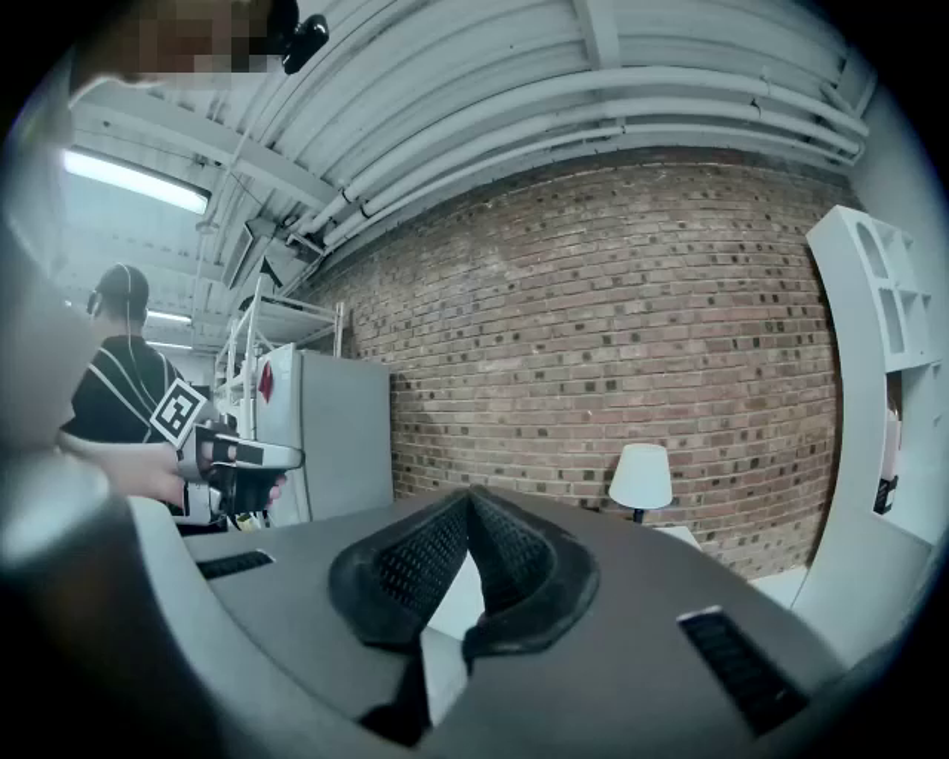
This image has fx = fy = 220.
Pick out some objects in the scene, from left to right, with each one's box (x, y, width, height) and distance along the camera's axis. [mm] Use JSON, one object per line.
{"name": "gray refrigerator", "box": [255, 344, 138, 182], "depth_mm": 883}
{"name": "white table lamp", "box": [609, 443, 63, 80], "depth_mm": 559}

